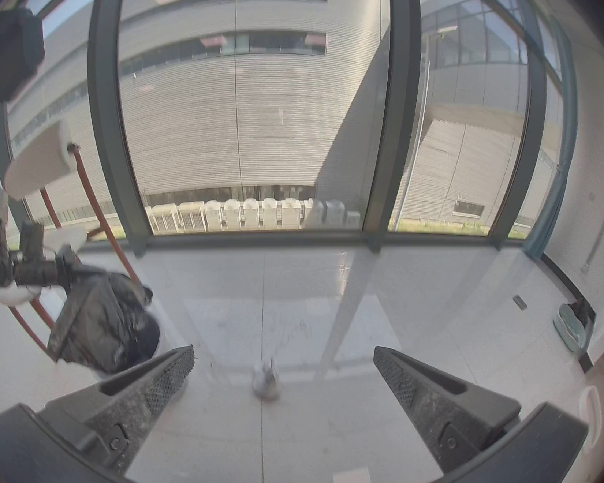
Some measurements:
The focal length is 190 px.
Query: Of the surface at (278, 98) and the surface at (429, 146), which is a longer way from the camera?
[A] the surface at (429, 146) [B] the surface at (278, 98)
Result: A
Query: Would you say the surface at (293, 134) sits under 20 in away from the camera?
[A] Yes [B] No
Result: B
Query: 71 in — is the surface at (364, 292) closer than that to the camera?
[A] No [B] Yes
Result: B
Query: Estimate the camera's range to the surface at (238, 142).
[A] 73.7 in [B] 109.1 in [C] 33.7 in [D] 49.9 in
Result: C
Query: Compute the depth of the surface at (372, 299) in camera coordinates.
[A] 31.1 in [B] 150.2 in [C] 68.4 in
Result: A
